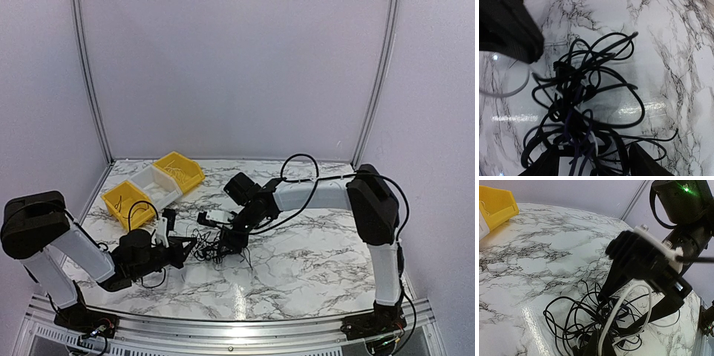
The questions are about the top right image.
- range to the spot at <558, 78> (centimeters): 12
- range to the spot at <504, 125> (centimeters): 13
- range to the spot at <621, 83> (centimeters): 12
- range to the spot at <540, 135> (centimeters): 12
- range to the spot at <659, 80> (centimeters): 12
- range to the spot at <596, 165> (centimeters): 11
